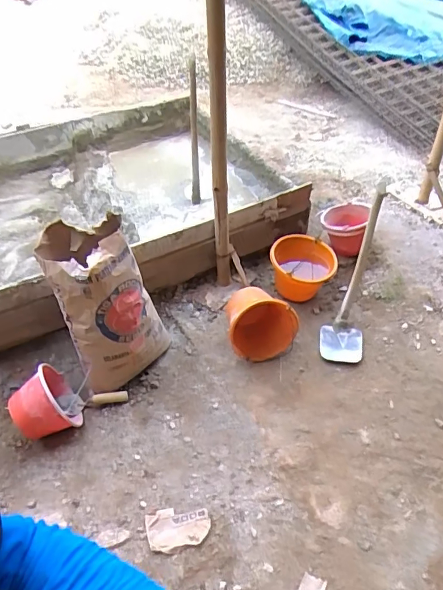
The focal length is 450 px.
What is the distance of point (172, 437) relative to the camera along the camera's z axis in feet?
5.14

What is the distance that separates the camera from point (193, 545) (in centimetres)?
132.1

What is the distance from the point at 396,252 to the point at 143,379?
1.30 metres

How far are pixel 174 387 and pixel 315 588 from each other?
0.79m

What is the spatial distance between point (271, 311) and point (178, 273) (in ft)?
1.67

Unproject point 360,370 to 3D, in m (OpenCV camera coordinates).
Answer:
(0.528, 0.288, 1.717)

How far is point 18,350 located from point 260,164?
4.964 ft

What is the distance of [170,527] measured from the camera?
135.0cm

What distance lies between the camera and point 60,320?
1805 millimetres

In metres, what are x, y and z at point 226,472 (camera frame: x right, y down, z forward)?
(0.015, 0.570, 1.450)

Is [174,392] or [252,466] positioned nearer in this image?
[252,466]

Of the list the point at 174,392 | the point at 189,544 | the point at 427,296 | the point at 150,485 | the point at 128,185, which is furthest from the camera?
the point at 128,185

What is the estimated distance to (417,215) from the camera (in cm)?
236.9

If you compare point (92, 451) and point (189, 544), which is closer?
point (189, 544)

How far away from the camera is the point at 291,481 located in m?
1.42

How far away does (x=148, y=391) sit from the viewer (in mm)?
1705

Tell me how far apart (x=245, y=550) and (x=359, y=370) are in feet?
2.50

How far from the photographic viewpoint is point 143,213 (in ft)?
7.65

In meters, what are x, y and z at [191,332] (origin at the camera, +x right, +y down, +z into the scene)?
(-0.123, 0.153, 1.857)

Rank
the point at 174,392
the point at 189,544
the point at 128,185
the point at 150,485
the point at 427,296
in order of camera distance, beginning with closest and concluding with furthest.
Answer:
1. the point at 189,544
2. the point at 150,485
3. the point at 174,392
4. the point at 427,296
5. the point at 128,185

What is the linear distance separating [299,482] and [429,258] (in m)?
1.27

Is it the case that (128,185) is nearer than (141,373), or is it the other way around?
(141,373)

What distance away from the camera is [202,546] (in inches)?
52.01
